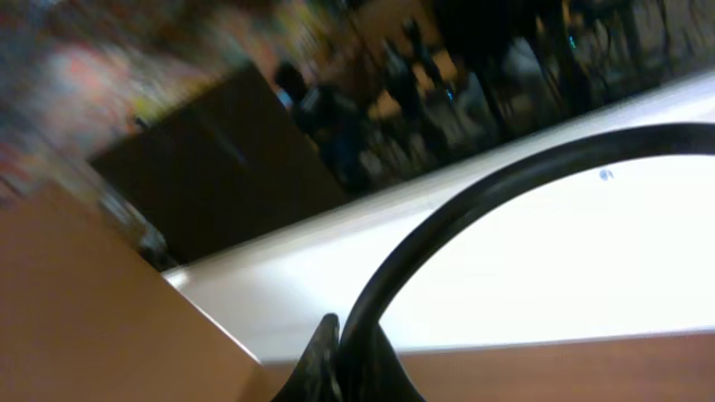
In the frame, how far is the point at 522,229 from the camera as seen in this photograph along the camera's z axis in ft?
1.838

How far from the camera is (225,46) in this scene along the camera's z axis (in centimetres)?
272.5

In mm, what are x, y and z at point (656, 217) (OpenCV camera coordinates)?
(405, 22, 481)

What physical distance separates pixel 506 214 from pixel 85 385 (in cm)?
95.0

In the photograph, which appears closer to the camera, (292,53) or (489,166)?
(489,166)

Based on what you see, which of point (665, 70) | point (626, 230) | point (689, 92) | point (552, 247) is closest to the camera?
point (689, 92)

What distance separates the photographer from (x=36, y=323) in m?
0.769

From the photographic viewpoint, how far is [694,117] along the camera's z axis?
1.396 feet

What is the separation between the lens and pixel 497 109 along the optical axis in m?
2.204

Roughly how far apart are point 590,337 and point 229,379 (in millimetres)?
939

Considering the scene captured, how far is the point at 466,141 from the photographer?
2.357m

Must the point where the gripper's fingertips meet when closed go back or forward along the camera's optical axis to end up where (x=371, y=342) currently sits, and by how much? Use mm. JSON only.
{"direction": "back", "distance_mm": 19}

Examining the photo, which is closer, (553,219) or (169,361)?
(553,219)

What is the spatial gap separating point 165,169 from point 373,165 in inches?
64.51

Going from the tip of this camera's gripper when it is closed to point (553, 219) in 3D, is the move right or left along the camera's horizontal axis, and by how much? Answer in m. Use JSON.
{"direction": "right", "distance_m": 0.294}

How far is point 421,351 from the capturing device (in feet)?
2.734

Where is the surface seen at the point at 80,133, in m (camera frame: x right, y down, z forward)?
(-2.099, -0.517, 2.760)

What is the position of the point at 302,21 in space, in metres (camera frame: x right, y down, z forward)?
(-0.356, -1.224, 2.470)

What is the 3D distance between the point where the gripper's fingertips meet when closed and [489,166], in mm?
519

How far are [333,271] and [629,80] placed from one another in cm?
203.8

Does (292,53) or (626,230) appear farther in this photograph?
(292,53)

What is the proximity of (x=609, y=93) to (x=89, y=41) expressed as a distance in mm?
3555

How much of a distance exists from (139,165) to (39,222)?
0.372 m

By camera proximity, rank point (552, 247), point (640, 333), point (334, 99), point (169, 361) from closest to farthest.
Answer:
1. point (552, 247)
2. point (640, 333)
3. point (169, 361)
4. point (334, 99)

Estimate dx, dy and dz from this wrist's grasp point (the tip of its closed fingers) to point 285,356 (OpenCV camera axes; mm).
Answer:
(-204, 428, 977)

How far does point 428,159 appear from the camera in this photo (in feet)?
8.185

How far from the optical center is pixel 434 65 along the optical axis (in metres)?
2.232
